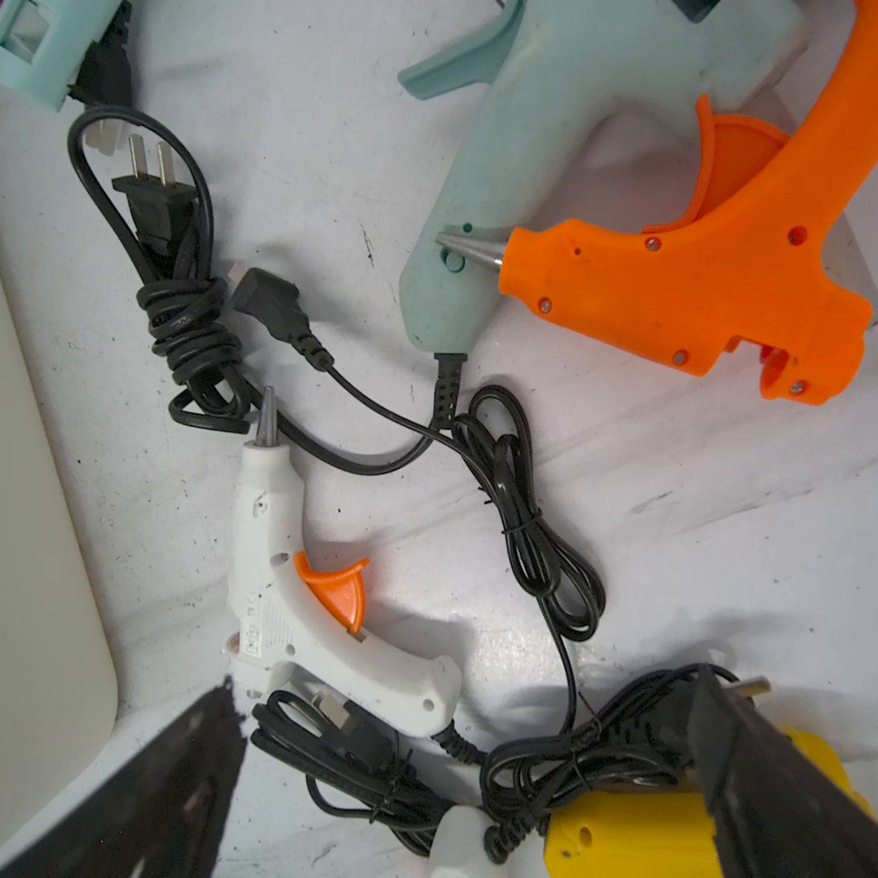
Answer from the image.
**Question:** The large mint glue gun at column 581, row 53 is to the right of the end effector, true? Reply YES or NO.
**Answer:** YES

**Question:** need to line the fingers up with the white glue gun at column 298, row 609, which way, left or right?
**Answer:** left

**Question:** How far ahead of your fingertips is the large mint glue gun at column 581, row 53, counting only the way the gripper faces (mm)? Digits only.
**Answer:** 118

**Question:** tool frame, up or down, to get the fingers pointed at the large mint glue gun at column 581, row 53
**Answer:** up

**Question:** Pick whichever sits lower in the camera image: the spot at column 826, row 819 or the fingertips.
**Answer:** the spot at column 826, row 819

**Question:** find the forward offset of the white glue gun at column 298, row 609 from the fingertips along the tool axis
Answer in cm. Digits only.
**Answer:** 9.2

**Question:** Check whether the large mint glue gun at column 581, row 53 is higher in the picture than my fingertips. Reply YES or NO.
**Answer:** YES

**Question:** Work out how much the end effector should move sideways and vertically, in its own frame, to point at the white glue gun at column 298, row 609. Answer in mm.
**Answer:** left 73 / down 67

